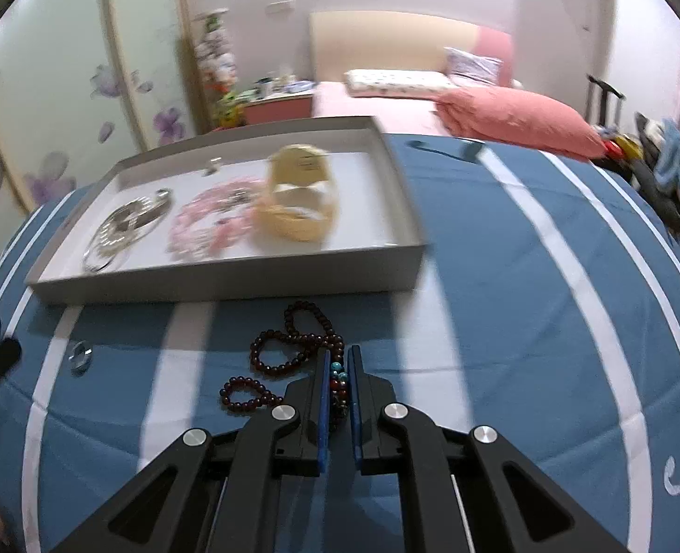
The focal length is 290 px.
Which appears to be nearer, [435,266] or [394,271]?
[394,271]

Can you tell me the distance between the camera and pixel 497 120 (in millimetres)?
813

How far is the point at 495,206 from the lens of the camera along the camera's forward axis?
0.705 feet

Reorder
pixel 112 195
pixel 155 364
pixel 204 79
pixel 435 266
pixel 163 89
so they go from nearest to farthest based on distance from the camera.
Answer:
1. pixel 155 364
2. pixel 435 266
3. pixel 112 195
4. pixel 163 89
5. pixel 204 79

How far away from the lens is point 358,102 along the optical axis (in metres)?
1.353

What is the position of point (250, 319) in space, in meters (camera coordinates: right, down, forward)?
(-0.049, 0.023, 0.152)

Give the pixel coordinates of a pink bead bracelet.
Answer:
(209, 221)

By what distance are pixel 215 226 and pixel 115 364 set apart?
0.117 metres

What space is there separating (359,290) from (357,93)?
5.387 ft

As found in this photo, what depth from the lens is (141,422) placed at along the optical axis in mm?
110

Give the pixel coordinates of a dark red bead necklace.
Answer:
(293,349)

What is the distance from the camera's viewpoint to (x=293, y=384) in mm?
94

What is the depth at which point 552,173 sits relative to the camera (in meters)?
0.269

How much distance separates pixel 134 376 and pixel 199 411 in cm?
5.1

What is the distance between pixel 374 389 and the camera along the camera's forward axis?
3.56 inches

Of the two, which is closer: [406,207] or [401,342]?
[401,342]

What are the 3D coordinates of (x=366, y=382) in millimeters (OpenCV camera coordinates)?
(9, 36, 94)

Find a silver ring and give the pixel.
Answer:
[81,353]

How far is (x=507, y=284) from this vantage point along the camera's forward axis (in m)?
0.160

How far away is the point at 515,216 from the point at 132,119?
1.655 m

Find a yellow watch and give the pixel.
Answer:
(298,200)

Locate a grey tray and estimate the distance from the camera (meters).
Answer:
(228,284), 0.148 meters
